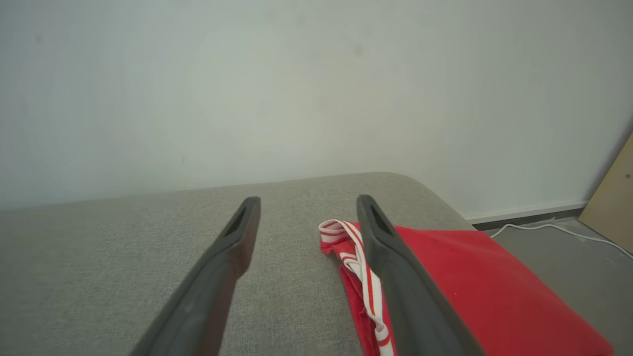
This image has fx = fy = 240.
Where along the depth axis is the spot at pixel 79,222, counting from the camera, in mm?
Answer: 282 millimetres.
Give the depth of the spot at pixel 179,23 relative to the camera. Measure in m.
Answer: 0.38 metres.
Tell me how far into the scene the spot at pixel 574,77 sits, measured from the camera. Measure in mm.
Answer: 522 millimetres.
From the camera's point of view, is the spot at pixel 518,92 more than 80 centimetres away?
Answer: No.
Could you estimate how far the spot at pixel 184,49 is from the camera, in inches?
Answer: 16 inches.
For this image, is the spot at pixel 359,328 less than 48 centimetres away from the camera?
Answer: Yes.
